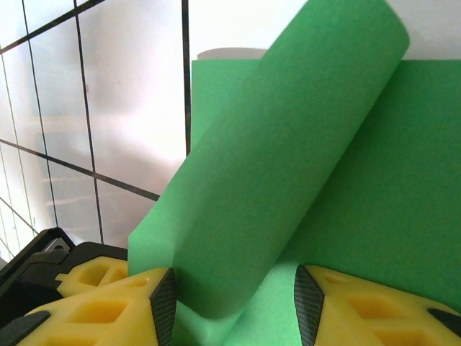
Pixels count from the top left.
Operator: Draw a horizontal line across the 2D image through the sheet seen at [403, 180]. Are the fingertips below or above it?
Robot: below
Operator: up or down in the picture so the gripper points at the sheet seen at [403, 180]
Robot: up
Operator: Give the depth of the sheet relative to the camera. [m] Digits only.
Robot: 0.069
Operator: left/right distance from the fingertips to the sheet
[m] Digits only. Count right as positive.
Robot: 0.040
